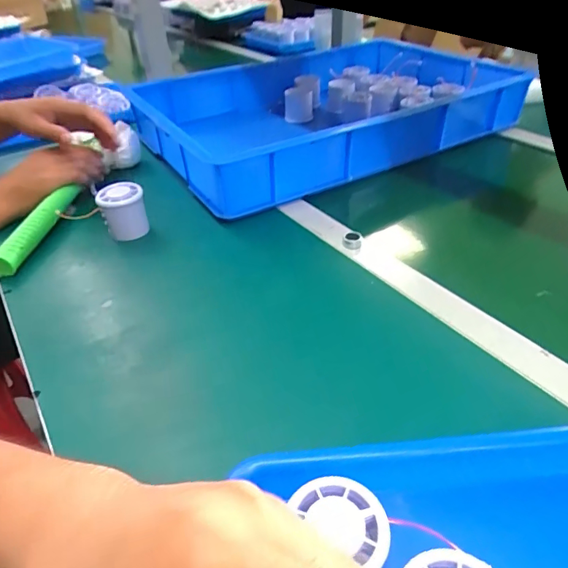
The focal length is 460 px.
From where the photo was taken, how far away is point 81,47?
1.325 metres

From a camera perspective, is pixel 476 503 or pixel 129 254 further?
pixel 129 254

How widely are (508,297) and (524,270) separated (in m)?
0.101

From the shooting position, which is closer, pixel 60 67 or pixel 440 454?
pixel 440 454

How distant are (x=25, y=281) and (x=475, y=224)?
1.149m

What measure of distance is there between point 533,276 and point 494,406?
3.754 ft

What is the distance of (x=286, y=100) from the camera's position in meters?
0.833

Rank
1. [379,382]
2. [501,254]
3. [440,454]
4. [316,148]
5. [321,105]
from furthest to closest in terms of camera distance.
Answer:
[501,254] → [321,105] → [316,148] → [379,382] → [440,454]

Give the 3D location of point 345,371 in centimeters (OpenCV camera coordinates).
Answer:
(5.8, 8.3, 43.5)

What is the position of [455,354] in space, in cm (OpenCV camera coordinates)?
(16.3, 6.7, 43.3)

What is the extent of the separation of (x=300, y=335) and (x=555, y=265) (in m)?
1.211

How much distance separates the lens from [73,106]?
0.620 meters

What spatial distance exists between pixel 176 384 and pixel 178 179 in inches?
15.86

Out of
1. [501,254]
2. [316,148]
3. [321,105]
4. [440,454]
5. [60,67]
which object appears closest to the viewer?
[440,454]

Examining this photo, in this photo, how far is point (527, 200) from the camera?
4.084ft

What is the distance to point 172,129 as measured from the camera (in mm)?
610

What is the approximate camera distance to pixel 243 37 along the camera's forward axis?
117.5 centimetres

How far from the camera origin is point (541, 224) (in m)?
1.285

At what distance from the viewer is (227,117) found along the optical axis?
88.2 centimetres

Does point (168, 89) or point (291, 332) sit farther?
point (168, 89)

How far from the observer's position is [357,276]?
19.25 inches

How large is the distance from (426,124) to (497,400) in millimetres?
422

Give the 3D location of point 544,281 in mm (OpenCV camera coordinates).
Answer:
(789, -8, 1382)
